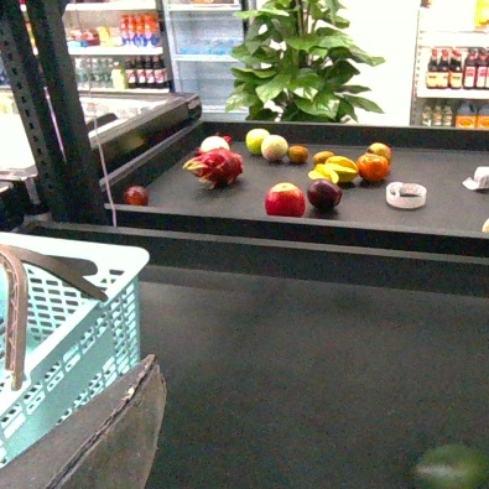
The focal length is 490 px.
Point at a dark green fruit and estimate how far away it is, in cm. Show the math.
Position in the image: (452, 473)
Opposite edges: (417, 459), (480, 486)
Span in the image = √((480 − 417)² + (486 − 459)²) = 69 px
Physical span ≈ 6.9 cm
Distance from the camera = focal length × physical span / span in the image = 490 × 6.9 / 69 = 49.0 cm
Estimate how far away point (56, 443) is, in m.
0.074
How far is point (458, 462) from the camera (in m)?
0.525
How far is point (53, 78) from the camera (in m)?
0.891
